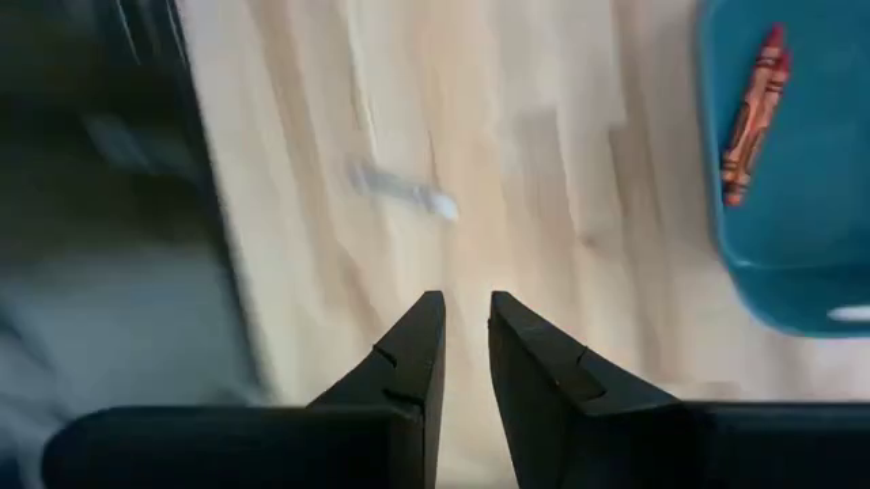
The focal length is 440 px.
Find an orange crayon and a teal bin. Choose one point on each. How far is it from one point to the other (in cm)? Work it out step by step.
Orange crayon: pixel (736, 190), depth ≈ 26.8 cm
Teal bin: pixel (793, 238), depth ≈ 26.8 cm
Offset in the image plane ≈ 4.6 cm
Depth offset = 26.8 - 26.8 = 0.0 cm
Total distance = √(offset in the image plane² + depth offset²) = √(4.6² + 0.0²) = 4.6 cm
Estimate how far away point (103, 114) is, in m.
0.389
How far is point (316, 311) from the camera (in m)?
0.374
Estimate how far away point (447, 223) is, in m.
0.330
